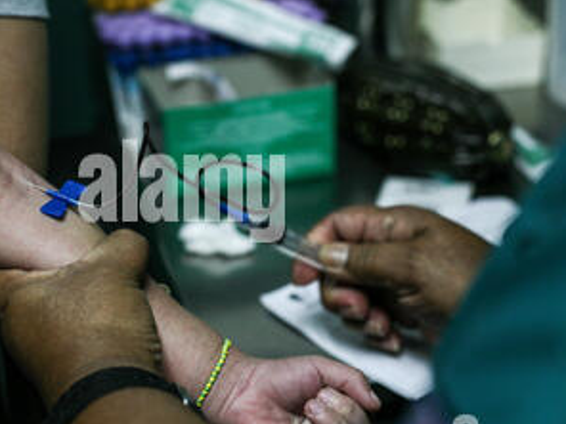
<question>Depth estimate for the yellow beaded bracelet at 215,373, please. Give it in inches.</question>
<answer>Depth: 34.5 inches.</answer>
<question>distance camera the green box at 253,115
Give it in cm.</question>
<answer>113.2 centimetres from the camera.</answer>
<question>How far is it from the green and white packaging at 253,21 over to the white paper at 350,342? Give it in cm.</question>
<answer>My estimate is 38.1 centimetres.</answer>
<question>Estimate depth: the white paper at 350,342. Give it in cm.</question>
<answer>Around 97.3 centimetres.</answer>
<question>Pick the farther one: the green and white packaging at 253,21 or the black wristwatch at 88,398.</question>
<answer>The green and white packaging is the farther one.</answer>
